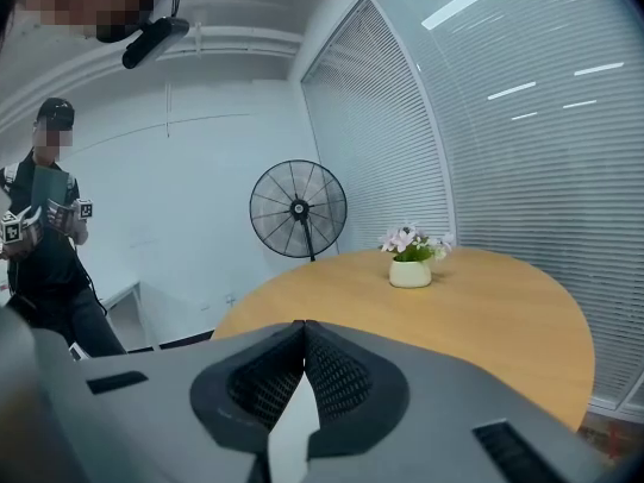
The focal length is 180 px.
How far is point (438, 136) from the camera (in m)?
0.68
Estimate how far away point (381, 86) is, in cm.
85.5
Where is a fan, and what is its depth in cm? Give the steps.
Position in the image: (297, 199)
Endpoints: (263, 174), (332, 243)
Size in the image = sqrt((332 - 263)^2 + (243 - 174)^2) = 98 px
Actual size ≈ 76.2 cm
Depth = focal length * actual size / size in the image = 180 * 76.2 / 98 = 140.0 cm
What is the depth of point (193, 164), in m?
1.41
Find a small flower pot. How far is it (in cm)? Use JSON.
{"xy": [408, 275], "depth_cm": 45.7}
